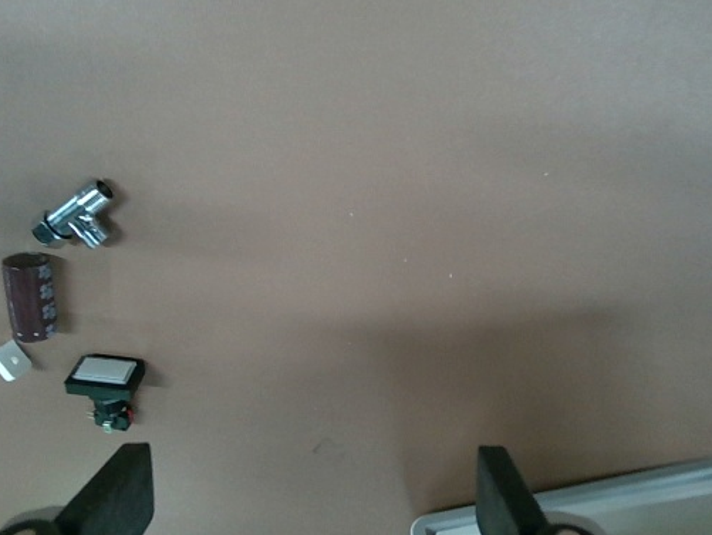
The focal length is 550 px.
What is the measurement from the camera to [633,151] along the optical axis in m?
0.368

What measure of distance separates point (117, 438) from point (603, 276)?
0.411 m

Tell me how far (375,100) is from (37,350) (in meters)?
0.326

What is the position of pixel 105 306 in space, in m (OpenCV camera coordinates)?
(-0.191, 0.030, 0.416)

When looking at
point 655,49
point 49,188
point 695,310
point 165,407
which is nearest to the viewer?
point 655,49

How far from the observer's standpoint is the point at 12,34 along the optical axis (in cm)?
34.5

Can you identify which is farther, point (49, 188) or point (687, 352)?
point (687, 352)

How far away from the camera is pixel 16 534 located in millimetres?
101

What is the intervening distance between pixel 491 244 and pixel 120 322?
0.935 feet

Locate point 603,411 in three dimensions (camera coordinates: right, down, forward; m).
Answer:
(0.199, 0.116, 0.445)

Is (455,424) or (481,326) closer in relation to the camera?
(481,326)

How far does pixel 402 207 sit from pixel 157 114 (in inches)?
6.93

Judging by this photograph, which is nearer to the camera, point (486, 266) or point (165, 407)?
point (486, 266)

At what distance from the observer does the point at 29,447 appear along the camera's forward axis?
0.468 meters

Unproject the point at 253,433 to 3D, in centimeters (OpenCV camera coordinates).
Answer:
(-8.6, 13.8, 45.8)

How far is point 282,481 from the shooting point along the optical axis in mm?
477

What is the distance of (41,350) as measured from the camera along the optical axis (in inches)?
16.98

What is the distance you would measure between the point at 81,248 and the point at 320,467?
261 millimetres

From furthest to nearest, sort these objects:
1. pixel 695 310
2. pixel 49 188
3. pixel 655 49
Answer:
pixel 695 310
pixel 49 188
pixel 655 49

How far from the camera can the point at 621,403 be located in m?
0.442

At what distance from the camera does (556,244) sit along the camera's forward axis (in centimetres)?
39.2

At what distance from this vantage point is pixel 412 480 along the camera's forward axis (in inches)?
18.65

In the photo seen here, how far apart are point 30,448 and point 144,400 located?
0.393ft
